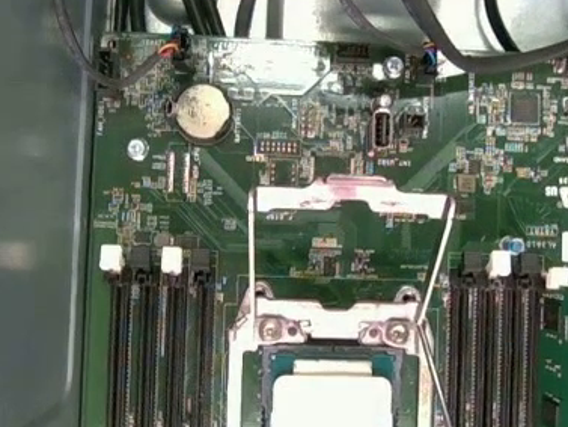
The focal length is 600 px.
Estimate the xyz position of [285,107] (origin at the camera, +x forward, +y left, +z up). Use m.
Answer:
(0.228, -0.001, 0.040)

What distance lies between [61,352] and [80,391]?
0.078 feet

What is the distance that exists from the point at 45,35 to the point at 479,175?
15.8 centimetres

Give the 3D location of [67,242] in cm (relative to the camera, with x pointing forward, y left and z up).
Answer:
(21.1, 7.5, -1.0)

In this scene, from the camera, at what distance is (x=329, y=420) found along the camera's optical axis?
0.21 m

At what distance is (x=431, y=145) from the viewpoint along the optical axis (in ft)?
0.74

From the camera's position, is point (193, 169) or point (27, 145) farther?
point (193, 169)

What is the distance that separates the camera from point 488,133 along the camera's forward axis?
0.747 feet

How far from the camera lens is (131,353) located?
0.22 metres

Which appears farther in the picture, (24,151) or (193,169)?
(193,169)

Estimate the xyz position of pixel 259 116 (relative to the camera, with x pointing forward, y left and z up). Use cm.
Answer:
(22.8, 0.9, 3.6)

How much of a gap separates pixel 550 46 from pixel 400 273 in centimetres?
10.4

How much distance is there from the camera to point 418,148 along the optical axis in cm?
22.7

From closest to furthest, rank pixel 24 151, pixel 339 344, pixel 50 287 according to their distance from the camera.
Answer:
1. pixel 24 151
2. pixel 50 287
3. pixel 339 344

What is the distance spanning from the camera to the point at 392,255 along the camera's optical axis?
8.83 inches

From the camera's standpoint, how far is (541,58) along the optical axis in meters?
0.22

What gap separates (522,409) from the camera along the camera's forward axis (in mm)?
216

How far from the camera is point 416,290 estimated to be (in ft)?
0.73

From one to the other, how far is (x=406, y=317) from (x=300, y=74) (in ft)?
0.33

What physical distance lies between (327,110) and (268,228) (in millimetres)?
50

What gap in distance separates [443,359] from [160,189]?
0.406 ft

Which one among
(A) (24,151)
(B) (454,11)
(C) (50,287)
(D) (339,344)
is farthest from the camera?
(B) (454,11)

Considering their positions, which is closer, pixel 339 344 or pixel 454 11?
pixel 339 344
